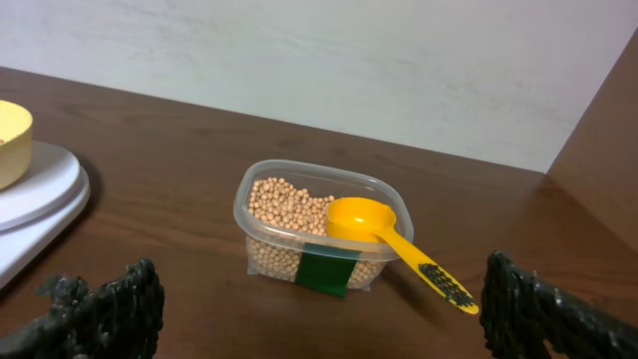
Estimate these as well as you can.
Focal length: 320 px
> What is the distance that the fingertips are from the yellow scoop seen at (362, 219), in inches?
7.9
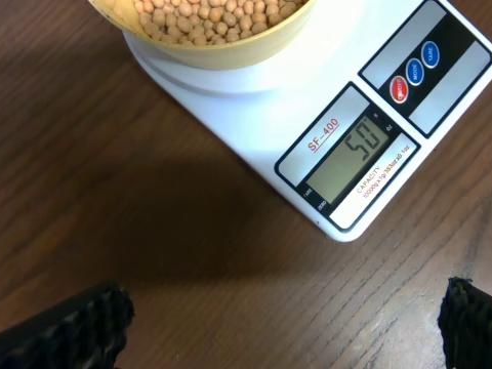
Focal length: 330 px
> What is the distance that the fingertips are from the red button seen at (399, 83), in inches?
5.7
